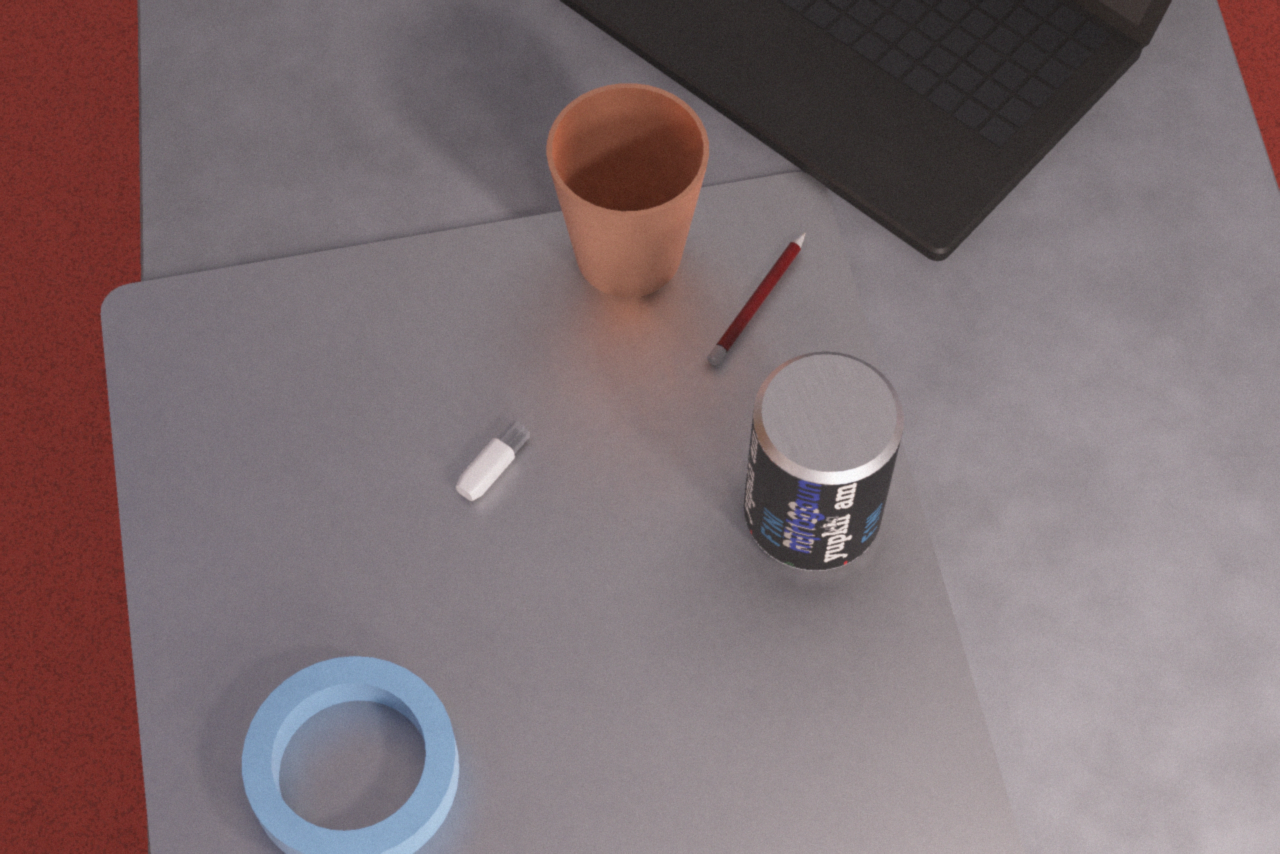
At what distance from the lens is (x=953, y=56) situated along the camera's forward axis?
1.240 m

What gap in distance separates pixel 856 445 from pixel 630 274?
20.2cm

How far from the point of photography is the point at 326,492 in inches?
43.77

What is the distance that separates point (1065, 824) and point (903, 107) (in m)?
0.437

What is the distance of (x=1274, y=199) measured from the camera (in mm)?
1206

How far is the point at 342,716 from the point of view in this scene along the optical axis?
41.39 inches

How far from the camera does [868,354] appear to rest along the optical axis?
1.153 meters

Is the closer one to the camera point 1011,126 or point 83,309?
point 1011,126

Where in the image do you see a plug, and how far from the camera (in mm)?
[492, 461], 1107 mm

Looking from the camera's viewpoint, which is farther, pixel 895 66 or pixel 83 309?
pixel 83 309

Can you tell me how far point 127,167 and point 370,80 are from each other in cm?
99.8

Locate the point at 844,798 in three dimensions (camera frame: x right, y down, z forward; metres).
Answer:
(0.102, 0.185, 1.031)

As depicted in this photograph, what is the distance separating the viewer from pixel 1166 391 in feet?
3.756

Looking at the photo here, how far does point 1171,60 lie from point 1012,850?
511 millimetres

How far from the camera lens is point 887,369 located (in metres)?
1.151

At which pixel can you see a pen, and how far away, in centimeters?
[755, 301], 116.0 centimeters

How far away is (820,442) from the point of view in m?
1.002

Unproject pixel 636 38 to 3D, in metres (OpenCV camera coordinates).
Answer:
(-0.002, -0.235, 1.247)
